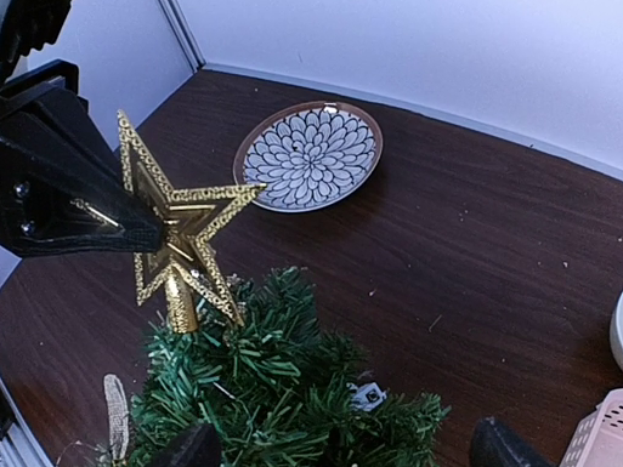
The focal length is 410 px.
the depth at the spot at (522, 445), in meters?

0.072 m.

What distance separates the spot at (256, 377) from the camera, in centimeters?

16.6 cm.

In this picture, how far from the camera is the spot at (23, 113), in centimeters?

12.9 cm.

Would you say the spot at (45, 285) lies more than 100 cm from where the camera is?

No.

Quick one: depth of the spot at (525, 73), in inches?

18.1 in.

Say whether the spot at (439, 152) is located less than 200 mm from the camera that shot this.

No.

